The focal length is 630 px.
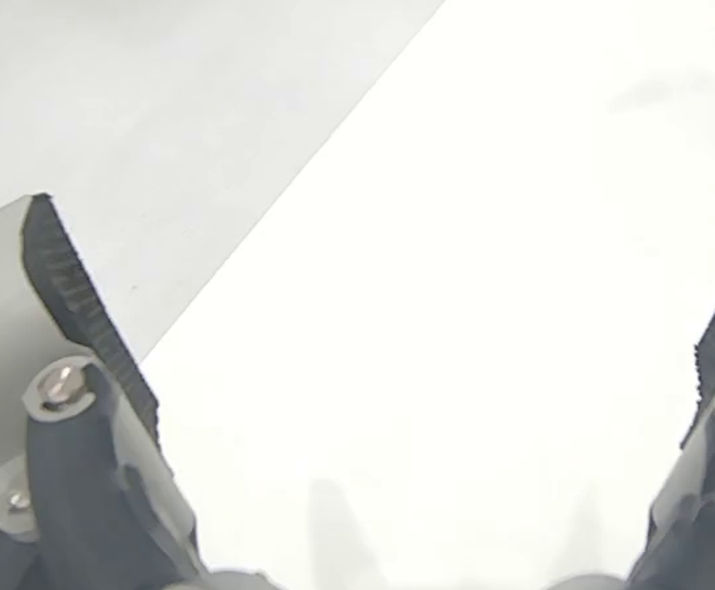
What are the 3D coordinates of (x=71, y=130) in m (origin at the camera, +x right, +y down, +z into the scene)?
(-0.593, -0.340, 1.319)

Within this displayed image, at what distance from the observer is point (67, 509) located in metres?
0.080

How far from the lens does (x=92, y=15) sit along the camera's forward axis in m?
1.508

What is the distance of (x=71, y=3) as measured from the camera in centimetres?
153.6

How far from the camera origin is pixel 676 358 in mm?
325

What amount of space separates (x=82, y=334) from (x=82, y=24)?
5.438ft

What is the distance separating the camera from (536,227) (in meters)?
0.369

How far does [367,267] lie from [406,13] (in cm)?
121.1

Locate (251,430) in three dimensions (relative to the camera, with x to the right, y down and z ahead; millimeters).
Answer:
(-51, 66, 325)

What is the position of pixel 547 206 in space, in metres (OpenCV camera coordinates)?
(0.117, -0.053, 0.376)

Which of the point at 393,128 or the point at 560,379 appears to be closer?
the point at 560,379

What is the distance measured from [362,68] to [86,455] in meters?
1.330

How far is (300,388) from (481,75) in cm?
25.5

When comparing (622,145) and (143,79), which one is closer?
(622,145)

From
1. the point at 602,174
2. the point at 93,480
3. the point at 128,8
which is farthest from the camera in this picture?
the point at 128,8

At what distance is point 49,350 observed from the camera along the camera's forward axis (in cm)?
9.4

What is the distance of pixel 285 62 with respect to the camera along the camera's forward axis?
135.2 cm

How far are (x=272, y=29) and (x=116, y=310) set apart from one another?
2.410ft

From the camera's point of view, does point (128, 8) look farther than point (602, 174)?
Yes

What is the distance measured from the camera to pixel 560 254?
35.9cm

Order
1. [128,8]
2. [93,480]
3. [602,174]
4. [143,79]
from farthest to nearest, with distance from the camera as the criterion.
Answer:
[128,8]
[143,79]
[602,174]
[93,480]

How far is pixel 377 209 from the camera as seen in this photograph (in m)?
0.383

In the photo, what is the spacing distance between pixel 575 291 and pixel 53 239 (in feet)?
0.965
